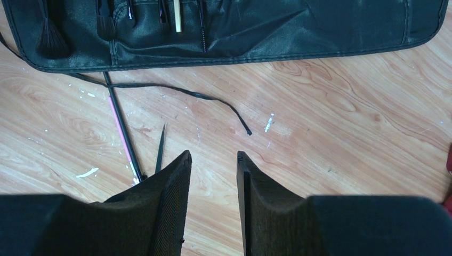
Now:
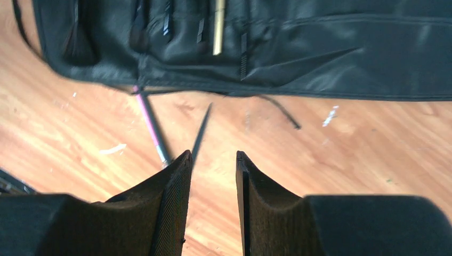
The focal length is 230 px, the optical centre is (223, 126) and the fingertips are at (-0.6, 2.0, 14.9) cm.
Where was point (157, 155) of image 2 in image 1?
[129, 172]
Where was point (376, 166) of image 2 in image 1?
[316, 159]
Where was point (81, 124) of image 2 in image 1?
[57, 154]
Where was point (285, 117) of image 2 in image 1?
[231, 127]
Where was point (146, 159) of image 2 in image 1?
[118, 178]
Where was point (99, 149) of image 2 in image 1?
[76, 174]
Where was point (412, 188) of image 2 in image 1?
[349, 173]
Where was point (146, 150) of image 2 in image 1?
[117, 170]
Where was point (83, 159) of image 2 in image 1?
[63, 184]
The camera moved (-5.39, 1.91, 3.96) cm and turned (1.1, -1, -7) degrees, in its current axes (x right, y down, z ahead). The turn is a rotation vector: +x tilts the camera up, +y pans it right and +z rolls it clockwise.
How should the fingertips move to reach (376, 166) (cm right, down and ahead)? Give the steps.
Match in image 1: (316, 159)
Lens distortion: small
Corrected for the turn = (316, 159) rotated by (-1.1, 1, 7) degrees = (316, 175)
Shift in x = 316 - 376 = -60 px
Pixels from centre = 316 - 223 = 93 px
Depth = (focal length * move right - pixels from centre * move ahead) / shift = (230 * (-5.39) - 93 * 3.96) / (-60) = (-1239.7 - 368.28) / (-60) = -1607.98 / (-60) = 26.8 cm
Right of the camera ≈ 18.0 cm
Down from the camera ≈ 4.7 cm
From the fingertips = (right, down, depth) - fingertips = (18.0, 4.7, 26.8) - (-0.6, 2.0, 14.9) = (18.6, 2.7, 11.9) cm
Is that point where the fingertips would close? no
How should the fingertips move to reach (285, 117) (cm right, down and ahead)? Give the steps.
Match in image 1: (231, 127)
Lens distortion: small
Corrected for the turn = (231, 127) rotated by (-1.1, 1, 7) degrees = (235, 133)
Shift in x = 235 - 285 = -50 px
Pixels from centre = 235 - 223 = 12 px
Depth = (focal length * move right - pixels from centre * move ahead) / shift = (230 * (-5.39) - 12 * 3.96) / (-50) = (-1239.7 - 47.52) / (-50) = -1287.22 / (-50) = 25.7 cm
Right of the camera = (x - centre x) * depth / focal length = (285 - 223) * 25.7 / 230 = 6.9 cm
Down from the camera = (y - centre y) * depth / focal length = (117 - 126) * 25.7 / 230 = -1.0 cm
From the fingertips = (right, down, depth) - fingertips = (6.9, -1.0, 25.7) - (-0.6, 2.0, 14.9) = (7.5, -3.0, 10.8) cm
Is that point where the fingertips would close? no
